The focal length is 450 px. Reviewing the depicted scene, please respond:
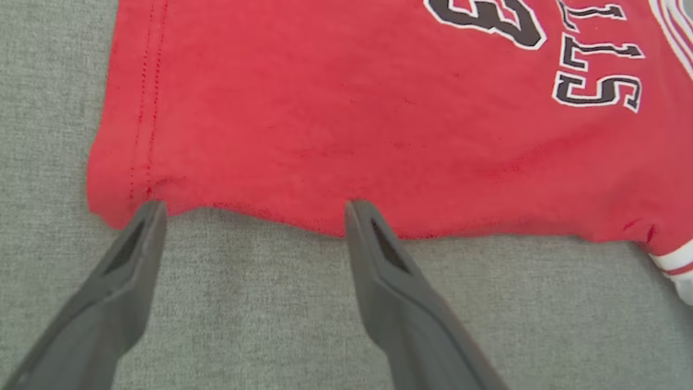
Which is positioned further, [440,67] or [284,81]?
[440,67]

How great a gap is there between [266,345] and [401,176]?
84 mm

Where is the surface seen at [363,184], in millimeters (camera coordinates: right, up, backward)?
(6, 4, -179)

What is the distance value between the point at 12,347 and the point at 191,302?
0.177 ft

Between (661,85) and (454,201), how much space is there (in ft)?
0.61

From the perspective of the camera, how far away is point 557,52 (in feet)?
0.89

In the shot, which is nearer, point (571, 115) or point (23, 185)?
point (23, 185)

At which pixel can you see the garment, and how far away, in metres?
(363,58), 0.199 metres

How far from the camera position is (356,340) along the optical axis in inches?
6.68

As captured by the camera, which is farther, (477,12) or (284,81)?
(477,12)

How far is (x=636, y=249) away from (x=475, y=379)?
0.736 ft

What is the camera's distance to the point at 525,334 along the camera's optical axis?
0.21 metres

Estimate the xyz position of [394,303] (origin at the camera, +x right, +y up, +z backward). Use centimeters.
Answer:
(0.8, -1.8, -8.1)

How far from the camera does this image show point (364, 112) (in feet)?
0.62

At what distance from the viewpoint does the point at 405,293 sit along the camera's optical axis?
0.265ft

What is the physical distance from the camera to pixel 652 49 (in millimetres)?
311

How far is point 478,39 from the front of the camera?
0.788ft

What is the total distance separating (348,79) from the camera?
19.1 cm
